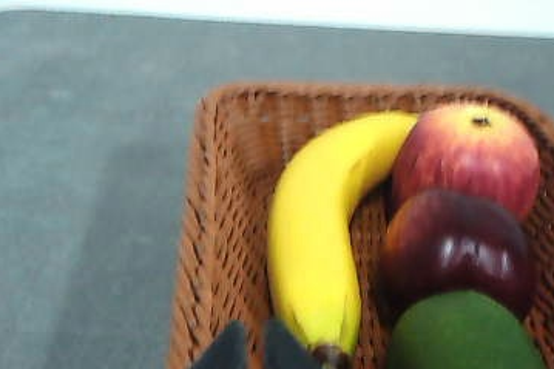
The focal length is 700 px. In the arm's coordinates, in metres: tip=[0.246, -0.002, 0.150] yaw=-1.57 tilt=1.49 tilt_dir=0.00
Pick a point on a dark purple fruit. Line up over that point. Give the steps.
Dark purple fruit: pixel (459, 246)
Where the gripper would land: below the picture
Offset right in the picture ~ 0.082 m
Offset up in the picture ~ 0.143 m
Picture right, in the arm's axes = (cos(yaw), sin(yaw)) = (cos(-1.57), sin(-1.57)) = (0.001, -1.000)
Picture up, in the arm's axes = (-sin(yaw), cos(yaw)) = (1.000, 0.001)
Move = offset right * picture right + offset up * picture up = 0.082 * (0.001, -1.000) + 0.143 * (1.000, 0.001) = (0.143, -0.082) m
Goal = tip + move = (0.246, -0.002) + (0.143, -0.082) = (0.389, -0.084) m
Length of the move = sqrt(0.143**2 + (-0.082)**2) = 0.165 m
Already lined up (within 0.02 m)? 0.165 >= 0.02, so no
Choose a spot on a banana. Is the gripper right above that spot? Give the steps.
Banana: pixel (317, 226)
Where the gripper would land: below the picture
Offset right in the picture ~ 0.028 m
Offset up in the picture ~ 0.169 m
Picture right, in the arm's axes = (cos(yaw), sin(yaw)) = (cos(-1.57), sin(-1.57)) = (0.001, -1.000)
Picture up, in the arm's axes = (-sin(yaw), cos(yaw)) = (1.000, 0.001)
Move = offset right * picture right + offset up * picture up = 0.028 * (0.001, -1.000) + 0.169 * (1.000, 0.001) = (0.169, -0.028) m
Goal = tip + move = (0.246, -0.002) + (0.169, -0.028) = (0.415, -0.030) m
Length of the move = sqrt(0.169**2 + (-0.028)**2) = 0.171 m
Lined up (within 0.02 m)? 0.171 >= 0.02, so no
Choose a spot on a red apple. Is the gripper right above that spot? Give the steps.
Red apple: pixel (468, 156)
Where the gripper would land: below the picture
Offset right in the picture ~ 0.100 m
Offset up in the picture ~ 0.201 m
Picture right, in the arm's axes = (cos(yaw), sin(yaw)) = (cos(-1.57), sin(-1.57)) = (0.001, -1.000)
Picture up, in the arm's axes = (-sin(yaw), cos(yaw)) = (1.000, 0.001)
Move = offset right * picture right + offset up * picture up = 0.100 * (0.001, -1.000) + 0.201 * (1.000, 0.001) = (0.201, -0.100) m
Goal = tip + move = (0.246, -0.002) + (0.201, -0.100) = (0.447, -0.102) m
Length of the move = sqrt(0.201**2 + (-0.100)**2) = 0.225 m
Lined up (within 0.02 m)? 0.225 >= 0.02, so no
